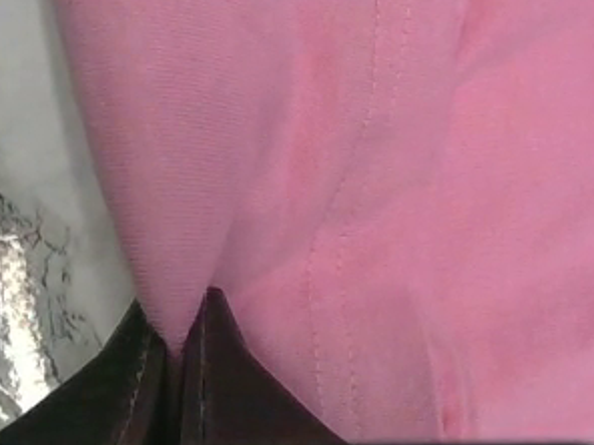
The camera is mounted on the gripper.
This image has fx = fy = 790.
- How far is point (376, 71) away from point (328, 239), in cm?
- 3.7 cm
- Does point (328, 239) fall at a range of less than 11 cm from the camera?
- No
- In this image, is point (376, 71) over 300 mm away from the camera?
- No
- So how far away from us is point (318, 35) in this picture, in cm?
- 16.0 cm
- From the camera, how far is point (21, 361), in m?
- 0.177 m
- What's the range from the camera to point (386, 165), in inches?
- 6.7 in
